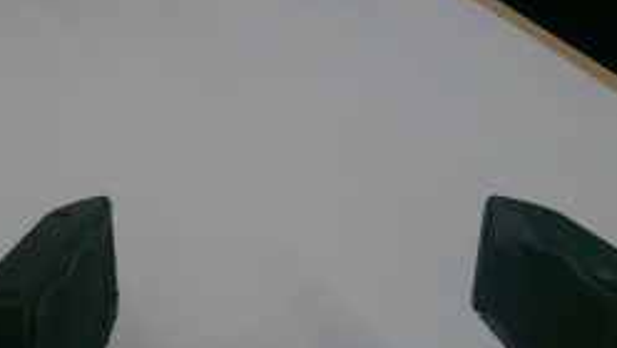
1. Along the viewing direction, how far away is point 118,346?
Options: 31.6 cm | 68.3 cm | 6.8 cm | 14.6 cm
14.6 cm
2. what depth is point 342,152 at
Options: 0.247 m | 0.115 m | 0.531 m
0.247 m
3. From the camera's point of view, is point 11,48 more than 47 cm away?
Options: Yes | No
No
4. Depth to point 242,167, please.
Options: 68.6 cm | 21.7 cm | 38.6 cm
21.7 cm
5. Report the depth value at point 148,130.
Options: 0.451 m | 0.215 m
0.215 m
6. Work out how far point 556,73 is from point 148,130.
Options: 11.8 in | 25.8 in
11.8 in
